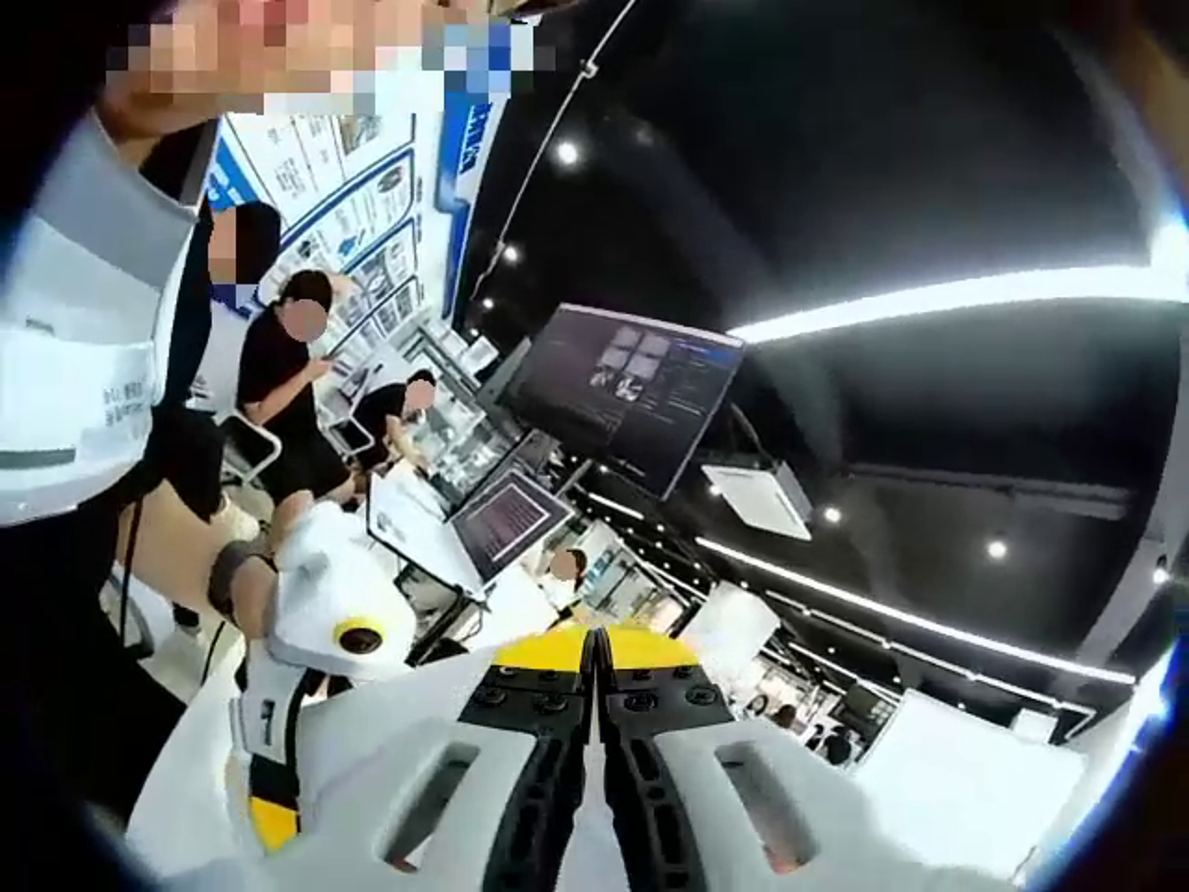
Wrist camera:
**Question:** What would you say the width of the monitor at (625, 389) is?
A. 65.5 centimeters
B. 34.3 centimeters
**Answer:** B.

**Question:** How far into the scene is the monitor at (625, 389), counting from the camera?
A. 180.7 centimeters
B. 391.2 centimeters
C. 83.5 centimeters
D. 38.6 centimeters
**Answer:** C.

